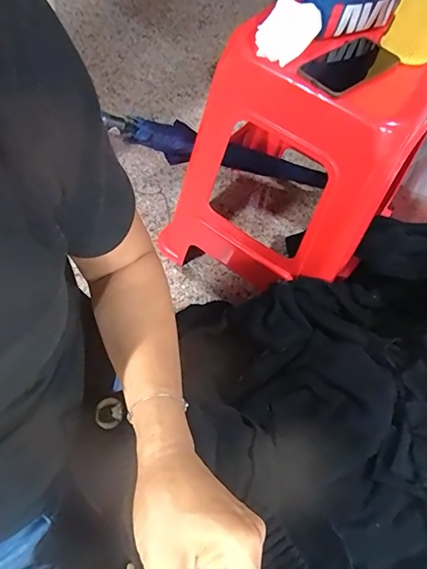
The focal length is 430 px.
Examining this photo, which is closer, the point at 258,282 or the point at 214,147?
the point at 214,147

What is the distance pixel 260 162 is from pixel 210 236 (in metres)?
0.223

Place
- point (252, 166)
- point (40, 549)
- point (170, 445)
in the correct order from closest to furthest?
point (170, 445) < point (40, 549) < point (252, 166)

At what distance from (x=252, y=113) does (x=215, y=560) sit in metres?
0.593

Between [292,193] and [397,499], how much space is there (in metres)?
0.753

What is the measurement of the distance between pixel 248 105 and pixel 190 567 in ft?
1.968

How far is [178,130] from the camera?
0.820 meters

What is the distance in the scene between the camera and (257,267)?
0.840 meters

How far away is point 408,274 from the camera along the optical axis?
747mm

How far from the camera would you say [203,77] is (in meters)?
1.325

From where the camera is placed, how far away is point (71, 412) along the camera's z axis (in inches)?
14.53

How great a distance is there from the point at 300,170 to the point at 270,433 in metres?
0.602

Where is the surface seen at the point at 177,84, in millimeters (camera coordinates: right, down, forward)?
(-107, -588, 1261)

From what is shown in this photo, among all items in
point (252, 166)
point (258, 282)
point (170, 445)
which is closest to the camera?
point (170, 445)

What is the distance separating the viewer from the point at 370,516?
61.4cm

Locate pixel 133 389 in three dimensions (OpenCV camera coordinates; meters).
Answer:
(-0.062, 0.081, 0.331)

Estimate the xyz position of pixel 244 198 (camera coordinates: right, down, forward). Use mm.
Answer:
(82, -225, 1129)

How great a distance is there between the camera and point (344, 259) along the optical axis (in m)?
0.783

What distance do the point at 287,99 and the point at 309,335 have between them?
371mm

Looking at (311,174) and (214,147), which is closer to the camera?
(214,147)

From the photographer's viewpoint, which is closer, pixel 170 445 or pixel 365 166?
pixel 170 445

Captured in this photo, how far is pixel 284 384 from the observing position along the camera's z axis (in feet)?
2.252

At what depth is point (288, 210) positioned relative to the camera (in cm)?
110.1
